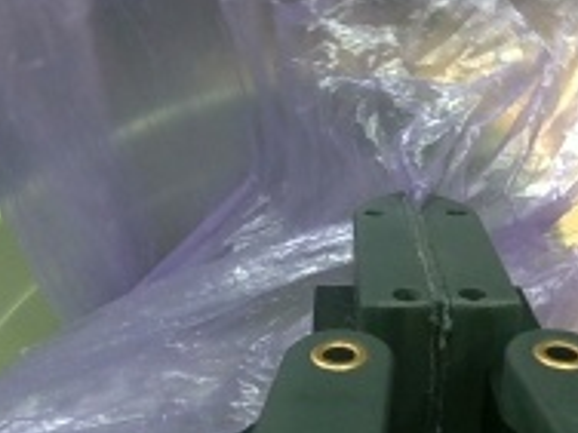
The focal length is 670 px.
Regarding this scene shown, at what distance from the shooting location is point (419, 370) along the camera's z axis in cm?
8.5

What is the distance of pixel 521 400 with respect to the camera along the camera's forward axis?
0.224 feet

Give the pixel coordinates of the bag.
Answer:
(321, 105)

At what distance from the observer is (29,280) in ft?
0.868

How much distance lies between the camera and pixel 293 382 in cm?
7.1

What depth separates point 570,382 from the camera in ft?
0.222

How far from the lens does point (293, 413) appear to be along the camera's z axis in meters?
0.065

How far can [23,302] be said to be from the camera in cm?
26.3

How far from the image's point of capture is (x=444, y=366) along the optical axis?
0.276 ft
